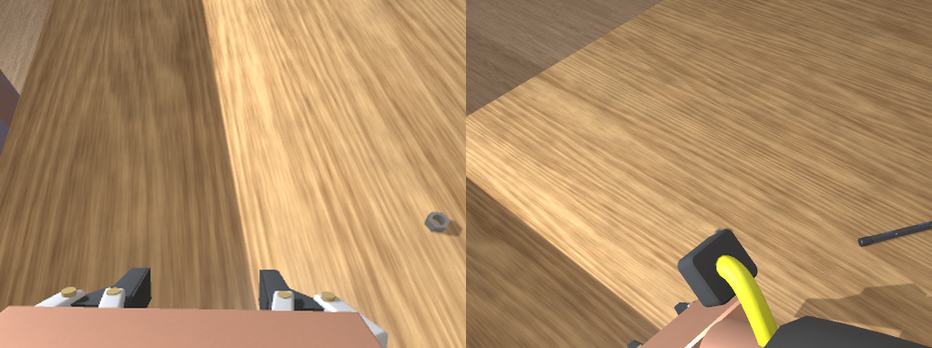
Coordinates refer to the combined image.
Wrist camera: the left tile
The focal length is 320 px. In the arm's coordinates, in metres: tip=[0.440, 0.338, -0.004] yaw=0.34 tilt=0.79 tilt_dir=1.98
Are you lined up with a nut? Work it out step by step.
Nut: at (440, 219)
Going straight down, the gripper lands at: (220, 324)
Error right in the picture ≈ 0.157 m
Error up in the picture ≈ 0.073 m
Picture right, in the arm's axes = (cos(yaw), sin(yaw)) = (cos(0.34), sin(0.34)) = (0.943, 0.333)
Picture up, in the arm's axes = (-sin(yaw), cos(yaw)) = (-0.333, 0.943)
Move = error right × picture right + error up × picture up = 0.157 × (0.943, 0.333) + 0.073 × (-0.333, 0.943) = (0.124, 0.121) m
New position = tip + move = (0.440, 0.338) + (0.124, 0.121) = (0.564, 0.459) m
Length of the move = √(0.124² + 0.121²) = 0.173 m
Lined up (within 0.02 m)? 0.173 ≥ 0.02, so no
